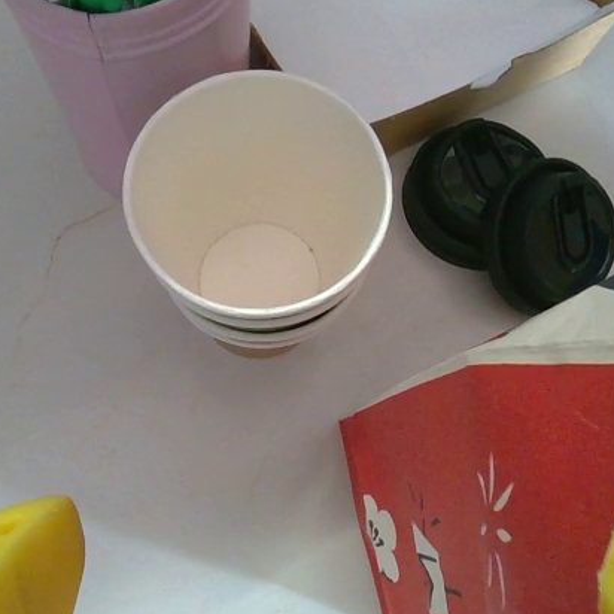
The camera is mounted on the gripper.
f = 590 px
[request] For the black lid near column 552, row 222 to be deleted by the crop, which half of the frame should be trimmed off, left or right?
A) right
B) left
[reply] A) right
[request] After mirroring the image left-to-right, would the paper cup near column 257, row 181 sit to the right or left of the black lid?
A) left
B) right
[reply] B) right
